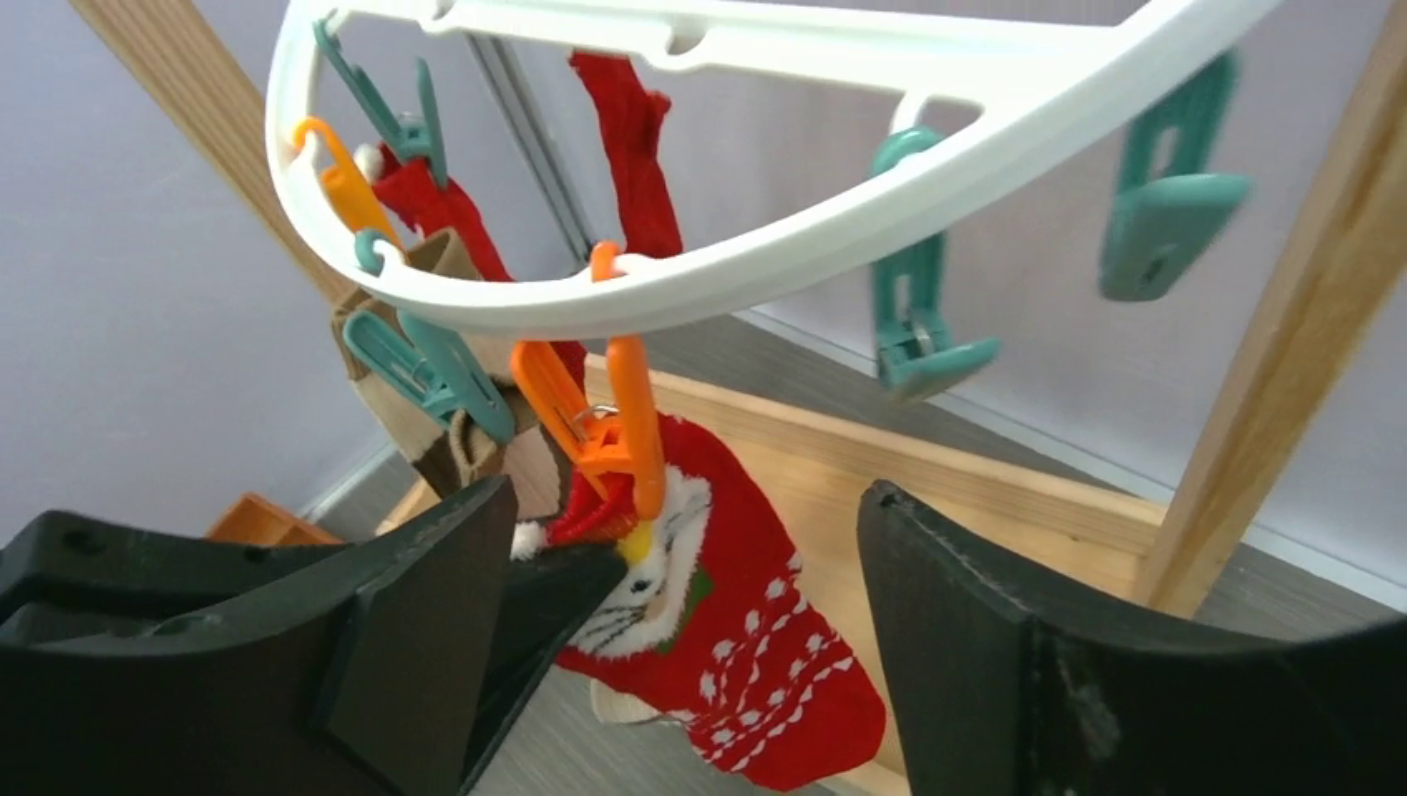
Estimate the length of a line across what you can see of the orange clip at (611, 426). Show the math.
Real span ≈ 2.7 cm
Edges: (553, 437), (657, 418)
Span in the image = √((657 - 553)² + (437 - 418)²) = 106 px
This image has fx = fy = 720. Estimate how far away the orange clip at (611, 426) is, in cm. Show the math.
Depth = focal length · real span / span in the image = 720 · 2.7 / 106 = 18.3 cm
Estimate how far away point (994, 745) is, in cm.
8.4
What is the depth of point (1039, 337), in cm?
51.5
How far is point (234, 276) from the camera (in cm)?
65.3
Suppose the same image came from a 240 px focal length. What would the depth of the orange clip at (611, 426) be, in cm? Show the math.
Depth = focal length · real span / span in the image = 240 · 2.7 / 106 = 6.1 cm
